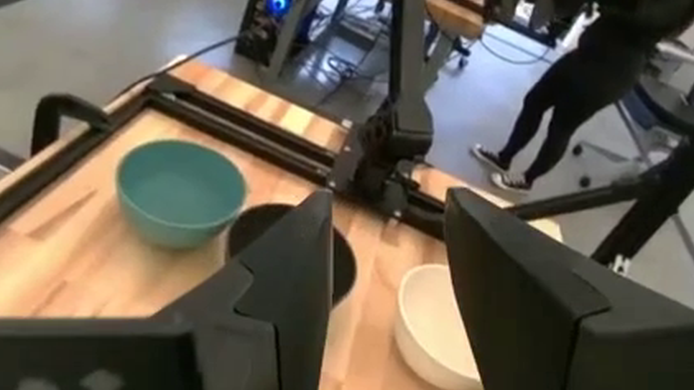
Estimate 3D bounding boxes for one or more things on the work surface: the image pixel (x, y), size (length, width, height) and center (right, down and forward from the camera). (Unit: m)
teal bowl: [178, 195], [0.145, 0.141, 0.071], [-0.203, 0.011, 0.640] m

